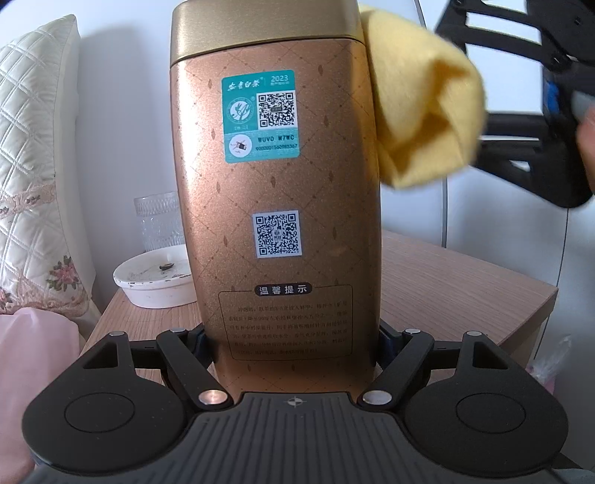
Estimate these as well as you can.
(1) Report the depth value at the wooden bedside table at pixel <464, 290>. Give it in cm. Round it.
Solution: The camera is 22 cm from the wooden bedside table at pixel <464, 290>.
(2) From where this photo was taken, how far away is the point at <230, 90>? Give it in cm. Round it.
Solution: Depth: 8 cm.
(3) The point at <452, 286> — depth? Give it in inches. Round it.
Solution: The point at <452, 286> sits about 9 in away.
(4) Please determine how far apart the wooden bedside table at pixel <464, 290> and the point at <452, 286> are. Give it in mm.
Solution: Just about 15 mm.
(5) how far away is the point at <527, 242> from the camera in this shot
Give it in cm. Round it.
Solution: Its depth is about 48 cm.
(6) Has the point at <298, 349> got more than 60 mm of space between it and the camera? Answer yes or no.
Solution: Yes.
